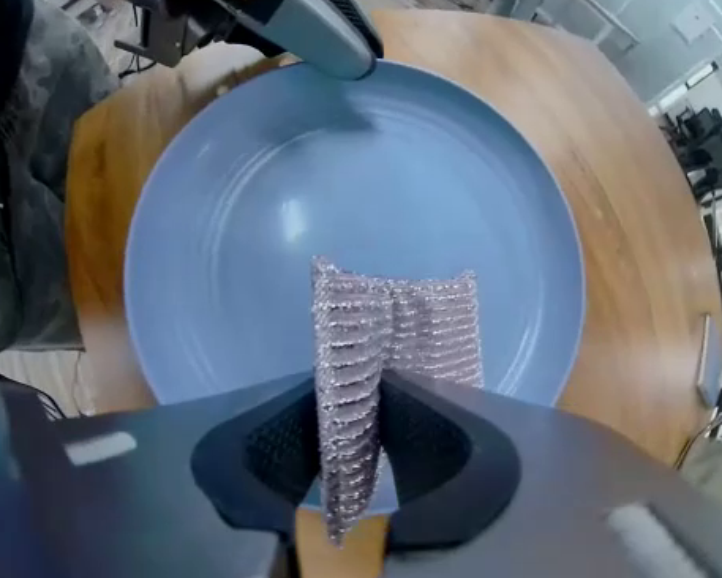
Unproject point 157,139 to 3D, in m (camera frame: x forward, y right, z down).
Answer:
(0.126, -0.157, -0.108)

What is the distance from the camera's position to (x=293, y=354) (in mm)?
130

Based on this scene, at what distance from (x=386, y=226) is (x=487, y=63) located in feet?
0.780

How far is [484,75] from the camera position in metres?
0.168

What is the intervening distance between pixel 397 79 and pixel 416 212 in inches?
3.69

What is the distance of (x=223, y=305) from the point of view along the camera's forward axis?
124 mm

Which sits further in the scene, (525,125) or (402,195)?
(525,125)

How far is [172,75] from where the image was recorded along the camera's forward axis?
129mm

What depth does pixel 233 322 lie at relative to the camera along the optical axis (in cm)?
12.5

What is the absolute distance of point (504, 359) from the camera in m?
0.133

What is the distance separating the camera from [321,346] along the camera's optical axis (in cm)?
8.5

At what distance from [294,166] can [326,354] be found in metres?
0.112

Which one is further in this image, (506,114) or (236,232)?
(506,114)

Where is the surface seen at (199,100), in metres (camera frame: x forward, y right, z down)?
(0.132, -0.130, -0.146)

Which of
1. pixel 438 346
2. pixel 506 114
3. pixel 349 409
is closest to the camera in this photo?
pixel 349 409

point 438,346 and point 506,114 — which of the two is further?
point 506,114

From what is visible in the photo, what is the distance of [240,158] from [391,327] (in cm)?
13.0

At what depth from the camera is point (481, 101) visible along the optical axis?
121mm

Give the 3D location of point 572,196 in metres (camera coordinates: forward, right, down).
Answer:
(0.165, 0.195, -0.078)

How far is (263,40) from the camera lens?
0.107 metres

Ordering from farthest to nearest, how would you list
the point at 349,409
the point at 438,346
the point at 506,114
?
the point at 506,114, the point at 438,346, the point at 349,409

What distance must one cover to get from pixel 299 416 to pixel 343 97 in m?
0.177

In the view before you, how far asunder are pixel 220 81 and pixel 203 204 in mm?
126
